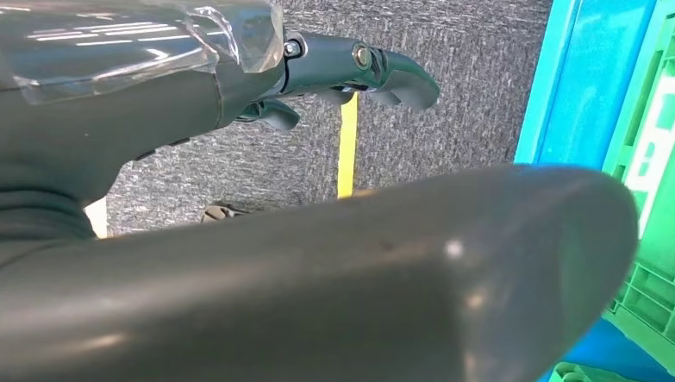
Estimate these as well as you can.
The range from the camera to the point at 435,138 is 507 millimeters.
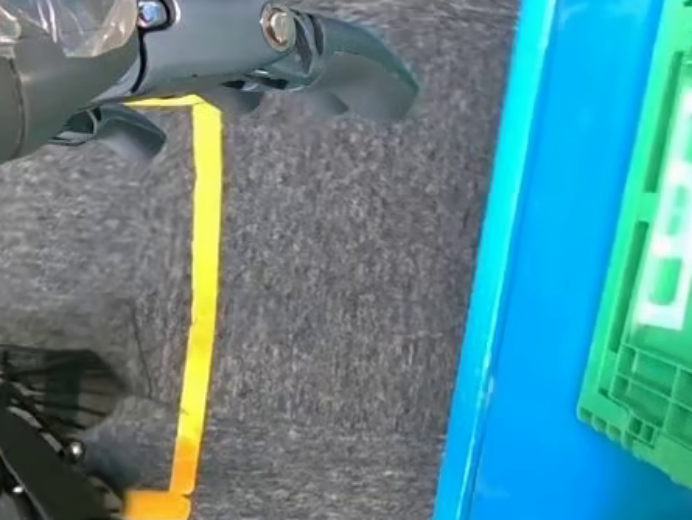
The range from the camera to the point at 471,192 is 596 millimeters.
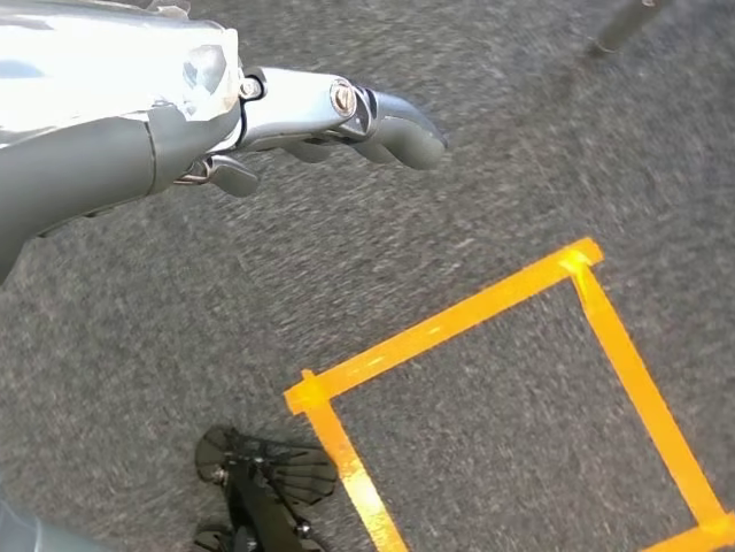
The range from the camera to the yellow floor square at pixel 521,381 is 593 millimeters.
